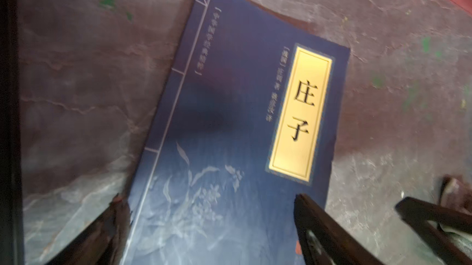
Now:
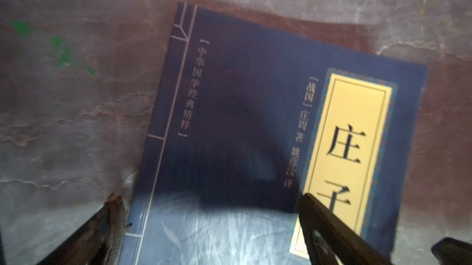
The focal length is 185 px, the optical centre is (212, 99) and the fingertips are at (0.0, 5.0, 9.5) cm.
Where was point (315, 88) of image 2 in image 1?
[287, 55]
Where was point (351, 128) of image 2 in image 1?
[308, 83]
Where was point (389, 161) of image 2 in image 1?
[328, 108]
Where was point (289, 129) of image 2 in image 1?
[270, 80]
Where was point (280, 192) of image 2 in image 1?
[263, 124]
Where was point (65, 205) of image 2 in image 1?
[91, 129]
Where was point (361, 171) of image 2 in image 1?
[314, 111]
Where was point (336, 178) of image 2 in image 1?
[299, 115]
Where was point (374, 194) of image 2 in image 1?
[322, 126]
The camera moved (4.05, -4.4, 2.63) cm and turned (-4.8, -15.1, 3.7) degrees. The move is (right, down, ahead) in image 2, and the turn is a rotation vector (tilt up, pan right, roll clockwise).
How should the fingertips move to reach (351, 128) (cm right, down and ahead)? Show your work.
In image 1: (308, 83)
Lens distortion: small
With the camera's turn undone = (308, 83) rotated by (4.8, 15.1, -3.7) degrees = (382, 53)
Parallax in y = 53 - 128 = -75 px
Pixels from centre = 53 - 99 = -46 px
Depth = (focal length × move down - pixels from centre × move ahead) / parallax = (185 × (-4.4) - (-46) × 2.63) / (-75) = (-814 - (-120.98)) / (-75) = -693.02 / (-75) = 9.2 cm
Right of the camera = (x - centre x) × depth / focal length = (351 - 212) × 9.2 / 185 = 6.9 cm
Down from the camera = (y - centre y) × depth / focal length = (128 - 99) × 9.2 / 185 = 1.4 cm
Offset = (right, down, depth) - fingertips = (6.9, 1.4, 9.2) - (0.0, 5.0, 9.5) = (6.9, -3.6, -0.3) cm
If I closed now, would that point be between the fingertips? no
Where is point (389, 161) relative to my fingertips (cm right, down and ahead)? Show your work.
In image 1: (328, 108)
Lens distortion: small
With the camera's turn undone = (328, 108) rotated by (4.8, 15.1, -3.7) degrees = (412, 81)
Parallax in y = 81 - 161 = -80 px
Pixels from centre = 81 - 99 = -18 px
Depth = (focal length × move down - pixels from centre × move ahead) / parallax = (185 × (-4.4) - (-18) × 2.63) / (-80) = (-814 - (-47.34)) / (-80) = -766.66 / (-80) = 9.6 cm
Right of the camera ≈ 9.2 cm
Down from the camera ≈ 3.0 cm
Offset = (right, down, depth) - fingertips = (9.2, 3.0, 9.6) - (0.0, 5.0, 9.5) = (9.2, -2.0, 0.1) cm
If I closed now, would that point be between the fingertips? no
